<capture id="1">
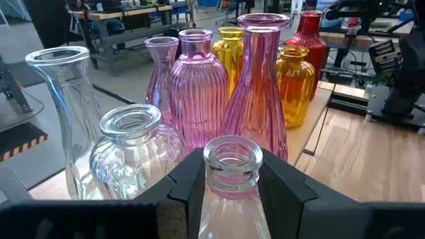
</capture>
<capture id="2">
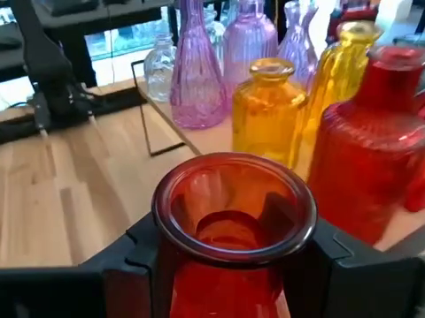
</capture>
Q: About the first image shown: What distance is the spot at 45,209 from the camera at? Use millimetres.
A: 34 mm.
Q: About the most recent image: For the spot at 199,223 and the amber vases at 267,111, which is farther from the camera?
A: The amber vases at 267,111.
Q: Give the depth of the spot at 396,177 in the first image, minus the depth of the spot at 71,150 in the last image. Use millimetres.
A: -173 mm.
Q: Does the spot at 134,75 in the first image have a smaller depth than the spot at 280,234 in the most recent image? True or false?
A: False.
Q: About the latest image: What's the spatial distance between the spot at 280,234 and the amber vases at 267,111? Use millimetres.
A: 158 mm.
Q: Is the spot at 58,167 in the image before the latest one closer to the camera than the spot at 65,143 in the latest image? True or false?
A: False.
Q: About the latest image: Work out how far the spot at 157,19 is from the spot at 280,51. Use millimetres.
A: 850 mm.
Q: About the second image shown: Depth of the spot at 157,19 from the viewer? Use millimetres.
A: 1046 mm.
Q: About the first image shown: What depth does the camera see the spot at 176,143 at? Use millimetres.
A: 148 mm.
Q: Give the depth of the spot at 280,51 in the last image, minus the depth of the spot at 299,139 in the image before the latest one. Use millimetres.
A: 80 mm.
